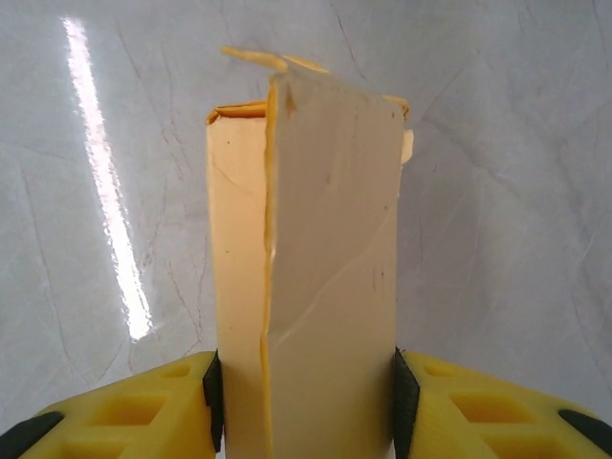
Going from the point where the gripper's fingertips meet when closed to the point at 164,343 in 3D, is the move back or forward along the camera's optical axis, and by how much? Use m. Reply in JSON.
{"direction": "forward", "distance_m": 0.101}

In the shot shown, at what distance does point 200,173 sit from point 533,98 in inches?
6.68

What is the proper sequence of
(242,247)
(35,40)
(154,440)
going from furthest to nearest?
(35,40)
(242,247)
(154,440)

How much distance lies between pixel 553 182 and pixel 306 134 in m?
0.18

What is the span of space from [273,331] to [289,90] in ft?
0.14

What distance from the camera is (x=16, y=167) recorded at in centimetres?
18.3

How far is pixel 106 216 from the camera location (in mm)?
187

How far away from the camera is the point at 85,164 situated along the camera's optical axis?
0.604 feet

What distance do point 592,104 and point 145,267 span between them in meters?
0.24

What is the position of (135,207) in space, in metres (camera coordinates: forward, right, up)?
(0.186, -0.083, 0.011)

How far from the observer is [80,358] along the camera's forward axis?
0.633ft

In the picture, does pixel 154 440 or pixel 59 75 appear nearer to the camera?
pixel 154 440

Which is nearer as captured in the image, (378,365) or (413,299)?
(378,365)

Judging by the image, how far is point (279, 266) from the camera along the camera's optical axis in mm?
70

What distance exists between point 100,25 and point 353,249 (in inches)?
7.02

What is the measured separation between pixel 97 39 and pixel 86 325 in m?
0.14

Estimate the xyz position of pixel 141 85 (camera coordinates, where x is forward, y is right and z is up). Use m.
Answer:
(0.181, -0.078, 0.071)

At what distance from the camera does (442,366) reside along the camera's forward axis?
7.9 centimetres

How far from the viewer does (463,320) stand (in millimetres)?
196

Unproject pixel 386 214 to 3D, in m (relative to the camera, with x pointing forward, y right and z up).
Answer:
(0.083, 0.019, 0.004)

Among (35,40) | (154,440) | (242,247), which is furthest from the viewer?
(35,40)

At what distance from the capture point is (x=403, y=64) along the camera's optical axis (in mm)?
183

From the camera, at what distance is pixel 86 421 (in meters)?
0.06

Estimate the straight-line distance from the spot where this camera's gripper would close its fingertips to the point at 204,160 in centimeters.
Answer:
12.6

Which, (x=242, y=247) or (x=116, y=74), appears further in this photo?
(x=116, y=74)

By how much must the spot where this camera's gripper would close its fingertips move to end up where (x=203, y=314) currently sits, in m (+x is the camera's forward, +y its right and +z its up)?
(0.100, -0.052, -0.008)

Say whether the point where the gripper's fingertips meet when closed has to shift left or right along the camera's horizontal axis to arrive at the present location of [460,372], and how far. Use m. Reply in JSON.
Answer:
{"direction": "right", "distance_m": 0.031}
